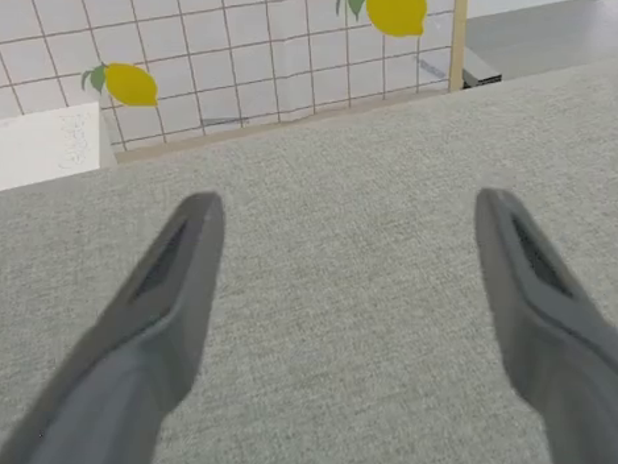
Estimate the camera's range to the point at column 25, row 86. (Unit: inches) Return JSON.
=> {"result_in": 28.1}
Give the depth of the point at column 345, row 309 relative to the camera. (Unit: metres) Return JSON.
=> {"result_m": 0.194}
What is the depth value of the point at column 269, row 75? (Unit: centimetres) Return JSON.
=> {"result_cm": 79.1}
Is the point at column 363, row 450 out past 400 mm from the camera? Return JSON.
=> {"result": false}
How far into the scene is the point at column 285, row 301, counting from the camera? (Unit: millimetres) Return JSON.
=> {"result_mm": 198}
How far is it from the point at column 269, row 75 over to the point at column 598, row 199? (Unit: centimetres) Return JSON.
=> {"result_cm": 61.5}
